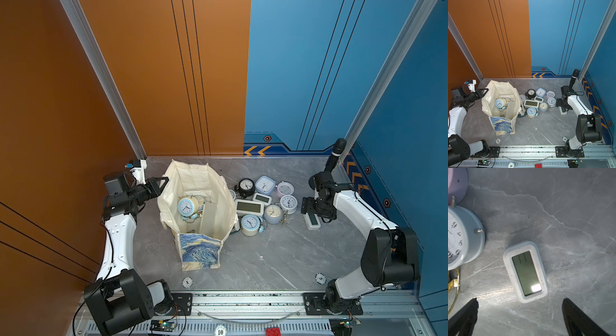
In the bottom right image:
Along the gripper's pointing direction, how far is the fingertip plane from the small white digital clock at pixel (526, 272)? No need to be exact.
5 centimeters.
